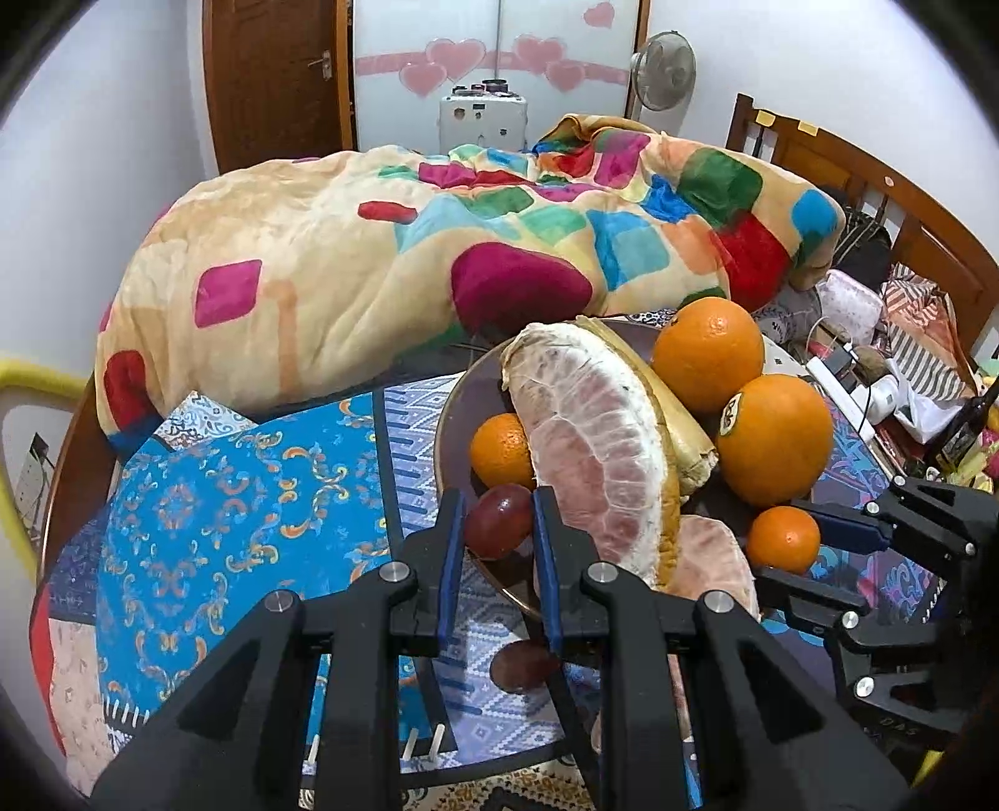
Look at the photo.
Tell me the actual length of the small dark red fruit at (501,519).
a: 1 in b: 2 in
a
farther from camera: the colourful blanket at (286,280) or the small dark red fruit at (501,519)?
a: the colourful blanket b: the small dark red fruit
a
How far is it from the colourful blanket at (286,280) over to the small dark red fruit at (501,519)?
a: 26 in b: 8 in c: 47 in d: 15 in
d
